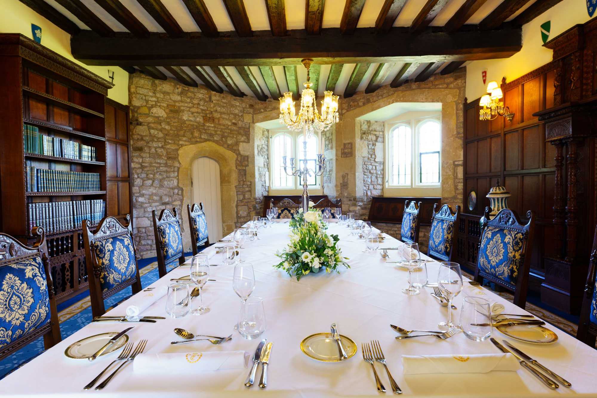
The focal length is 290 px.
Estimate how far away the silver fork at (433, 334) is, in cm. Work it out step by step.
Opposite edges: (396, 336), (458, 332)
Physical size parallel to the image plane ≈ 20.0 cm
Size in the image = √((458 - 396)² + (336 - 332)²) = 62 px
Depth = focal length × physical size / size in the image = 290 × 20.0 / 62 = 93.5 cm
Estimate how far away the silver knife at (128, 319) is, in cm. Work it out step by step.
Opposite edges: (92, 318), (157, 320)
Physical size parallel to the image plane ≈ 23.4 cm
Size in the image = √((157 - 92)² + (320 - 318)²) = 65 px
Depth = focal length × physical size / size in the image = 290 × 23.4 / 65 = 104.4 cm
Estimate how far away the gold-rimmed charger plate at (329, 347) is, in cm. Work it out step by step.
Opposite edges: (300, 347), (357, 347)
Physical size parallel to the image plane ≈ 17.1 cm
Size in the image = 357 - 300 = 57 px
Depth = focal length × physical size / size in the image = 290 × 17.1 / 57 = 87.0 cm
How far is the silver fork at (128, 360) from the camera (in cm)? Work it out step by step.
Opposite edges: (147, 340), (99, 389)
Physical size parallel to the image plane ≈ 19.8 cm
Size in the image = √((147 - 99)² + (389 - 340)²) = 69 px
Depth = focal length × physical size / size in the image = 290 × 19.8 / 69 = 83.2 cm
